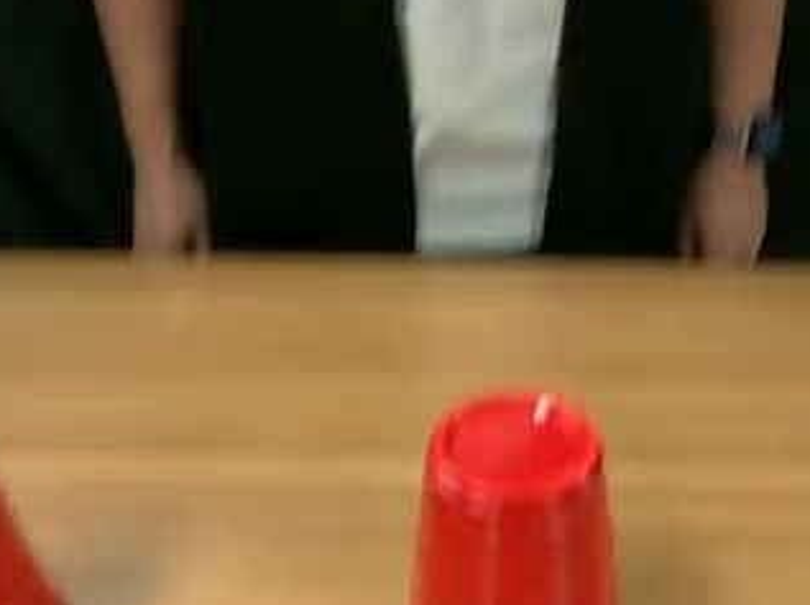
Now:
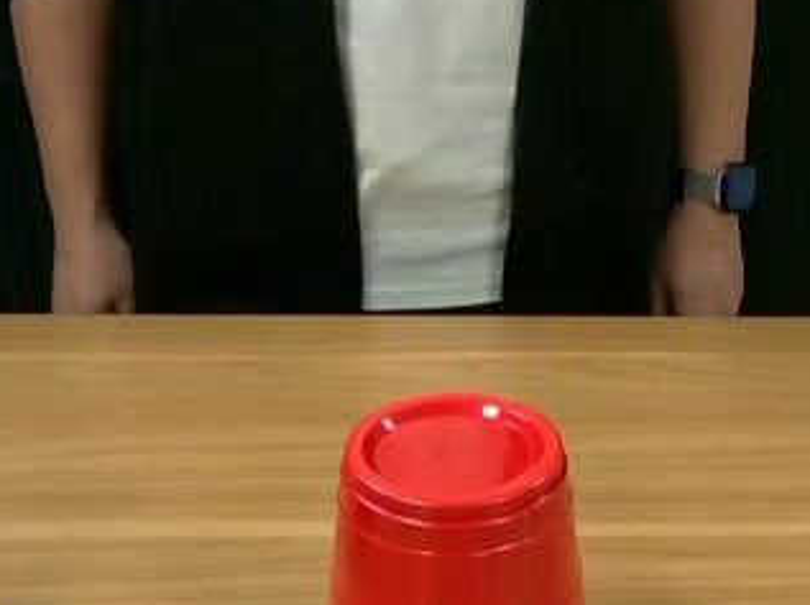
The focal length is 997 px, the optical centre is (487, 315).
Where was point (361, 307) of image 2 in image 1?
[416, 244]
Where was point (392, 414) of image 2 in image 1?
[464, 411]
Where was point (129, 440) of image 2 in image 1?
[222, 386]
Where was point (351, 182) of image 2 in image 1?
[407, 136]
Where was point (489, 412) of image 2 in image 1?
[540, 412]
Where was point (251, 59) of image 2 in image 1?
[317, 30]
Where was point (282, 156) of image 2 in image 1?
[345, 118]
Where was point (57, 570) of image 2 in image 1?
[176, 505]
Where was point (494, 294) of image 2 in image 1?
[537, 241]
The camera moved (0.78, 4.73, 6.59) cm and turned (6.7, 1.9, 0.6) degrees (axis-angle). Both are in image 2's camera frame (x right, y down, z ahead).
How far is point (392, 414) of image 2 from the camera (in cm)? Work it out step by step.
Same point in image 1: (464, 411)
Lens distortion: small
With the camera's turn undone = (464, 411) rotated by (-6.7, -1.9, -0.6) degrees = (432, 531)
Shift in y = 531 - 414 = 117 px
Pixels from centre = 531 - 315 = 216 px
Depth = (focal length * move down - pixels from centre * move ahead) / shift = (997 * 4.73 - 216 * 6.59) / 117 = (4715.81 - 1423.44) / 117 = 3292.37 / 117 = 28.1 cm
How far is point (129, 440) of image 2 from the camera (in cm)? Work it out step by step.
Same point in image 1: (222, 386)
Lens distortion: small
With the camera's turn undone = (222, 386) rotated by (-6.7, -1.9, -0.6) degrees = (183, 509)
Shift in y = 509 - 440 = 69 px
Pixels from centre = 509 - 315 = 194 px
Depth = (focal length * move down - pixels from centre * move ahead) / shift = (997 * 4.73 - 194 * 6.59) / 69 = (4715.81 - 1278.46) / 69 = 3437.35 / 69 = 49.8 cm
